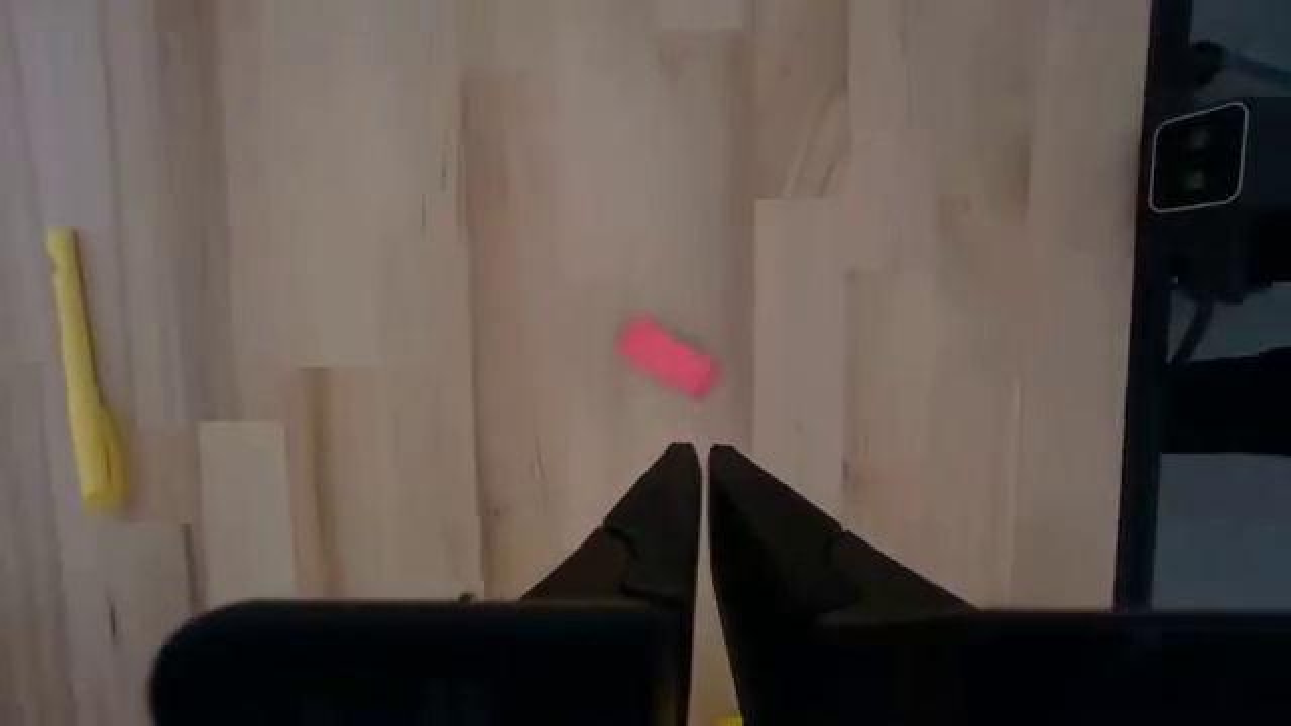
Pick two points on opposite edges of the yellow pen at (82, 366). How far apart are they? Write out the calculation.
True size ≈ 13.4 cm
Edge pixels: (58, 229), (108, 511)
Size in the image = sqrt((108 - 58)^2 + (511 - 229)^2) = 286 px
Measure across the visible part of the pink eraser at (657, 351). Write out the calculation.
True size ≈ 4.9 cm
Edge pixels: (626, 332), (710, 384)
Size in the image = sqrt((710 - 626)^2 + (384 - 332)^2) = 99 px
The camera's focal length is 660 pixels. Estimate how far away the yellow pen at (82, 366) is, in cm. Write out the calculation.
Distance = focal length * true size / size in the image = 660 * 13.4 / 286 = 30.9 cm
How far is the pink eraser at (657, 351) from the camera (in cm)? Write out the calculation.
Distance = focal length * true size / size in the image = 660 * 4.9 / 99 = 32.7 cm
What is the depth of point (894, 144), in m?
0.321
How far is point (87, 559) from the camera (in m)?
0.318
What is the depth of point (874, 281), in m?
0.327
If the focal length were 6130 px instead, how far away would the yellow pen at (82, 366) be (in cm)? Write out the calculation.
Distance = focal length * true size / size in the image = 6130 * 13.4 / 286 = 287.2 cm
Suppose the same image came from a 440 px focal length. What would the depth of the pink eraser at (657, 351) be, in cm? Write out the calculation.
Distance = focal length * true size / size in the image = 440 * 4.9 / 99 = 21.8 cm
